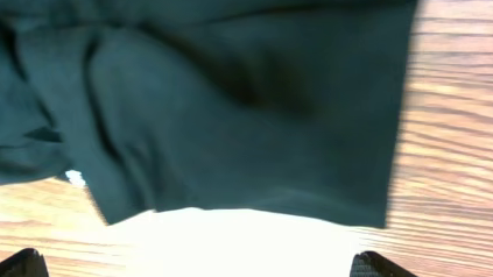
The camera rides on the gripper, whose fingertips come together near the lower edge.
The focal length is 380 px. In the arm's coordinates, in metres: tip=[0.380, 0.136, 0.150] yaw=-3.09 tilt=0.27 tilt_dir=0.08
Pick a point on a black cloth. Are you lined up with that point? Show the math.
Black cloth: at (166, 57)
Spot straight below the gripper: (258, 106)
Error right in the image ≈ -0.046 m
Error up in the image ≈ 0.025 m
Image right, in the arm's axes = (cos(yaw), sin(yaw)) = (cos(-3.09), sin(-3.09)) = (-0.999, -0.052)
Image up, in the arm's axes = (-sin(yaw), cos(yaw)) = (0.052, -0.999)
Move = error right × image right + error up × image up = -0.046 × (-0.999, -0.052) + 0.025 × (0.052, -0.999) = (0.047, -0.023) m
Target = tip + move = (0.380, 0.136) + (0.047, -0.023) = (0.427, 0.113) m
Length of the move = √(0.047² + (-0.023)²) = 0.052 m
Lined up (within 0.02 m)? 0.052 ≥ 0.02, so no
